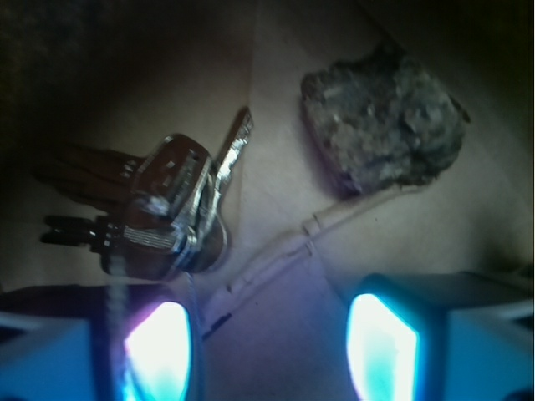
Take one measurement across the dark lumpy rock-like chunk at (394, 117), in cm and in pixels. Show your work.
Physical size ≈ 2.6 cm
Edges: (320, 147), (449, 95)
Size in pixels = √((449 − 320)² + (147 − 95)²) = 139 px
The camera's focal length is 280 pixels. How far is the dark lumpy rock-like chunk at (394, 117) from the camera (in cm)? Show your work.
Depth = focal length × physical size / size in pixels = 280 × 2.6 / 139 = 5.2 cm
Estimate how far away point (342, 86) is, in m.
0.059
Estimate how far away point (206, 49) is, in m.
0.084
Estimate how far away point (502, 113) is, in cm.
7.2
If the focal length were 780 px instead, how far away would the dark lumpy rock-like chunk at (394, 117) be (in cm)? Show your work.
Depth = focal length × physical size / size in pixels = 780 × 2.6 / 139 = 14.6 cm
